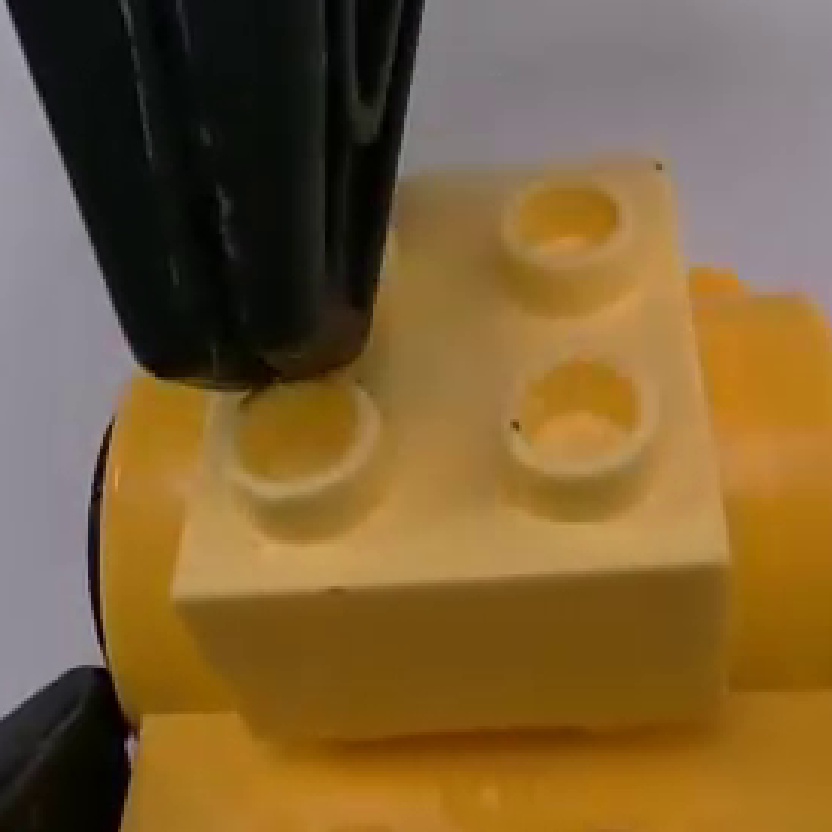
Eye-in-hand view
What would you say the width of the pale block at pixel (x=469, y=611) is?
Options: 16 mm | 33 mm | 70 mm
33 mm
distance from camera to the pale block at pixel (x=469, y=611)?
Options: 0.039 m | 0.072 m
0.072 m
